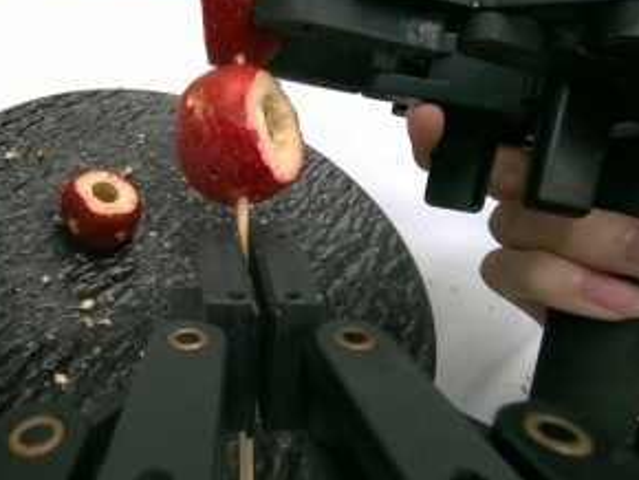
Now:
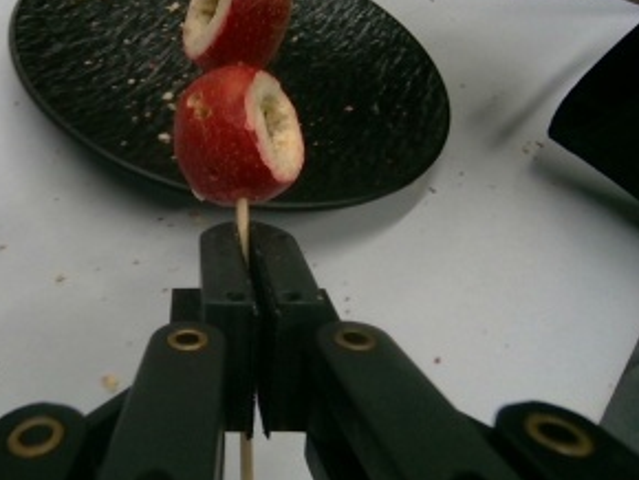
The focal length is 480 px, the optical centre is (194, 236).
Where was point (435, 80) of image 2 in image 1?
[420, 303]
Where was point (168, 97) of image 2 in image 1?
[87, 306]
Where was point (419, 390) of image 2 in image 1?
on the gripper
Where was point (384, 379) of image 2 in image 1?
on the gripper
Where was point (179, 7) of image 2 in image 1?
[133, 172]
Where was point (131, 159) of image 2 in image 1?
out of view
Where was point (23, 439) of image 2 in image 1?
on the gripper
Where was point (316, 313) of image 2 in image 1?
on the gripper
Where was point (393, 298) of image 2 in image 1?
out of view
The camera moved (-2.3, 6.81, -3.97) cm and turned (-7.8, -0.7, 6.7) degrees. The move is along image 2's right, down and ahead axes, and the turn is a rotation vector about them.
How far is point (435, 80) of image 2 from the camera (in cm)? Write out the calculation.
Same point in image 1: (420, 303)
Lens distortion: small
Without the rotation = (420, 303) rotated by (7.8, 0.7, -6.7) degrees = (428, 210)
Parallax in y = 210 − 80 = 130 px
Pixels from centre = 210 − 236 = -26 px
Depth = (focal length × move down − pixels from centre × move ahead) / parallax = (480 × 6.81 − (-26) × (-3.97)) / 130 = (3268.8 − 103.22) / 130 = 3165.58 / 130 = 24.4 cm
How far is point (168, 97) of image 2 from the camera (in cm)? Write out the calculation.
Same point in image 1: (87, 306)
Lens distortion: small
Without the rotation = (87, 306) rotated by (7.8, 0.7, -6.7) degrees = (99, 252)
Parallax in y = 252 − 97 = 155 px
Pixels from centre = 252 − 236 = 16 px
Depth = (focal length × move down − pixels from centre × move ahead) / parallax = (480 × 6.81 − 16 × (-3.97)) / 155 = (3268.8 − (-63.52)) / 155 = 3332.32 / 155 = 21.5 cm
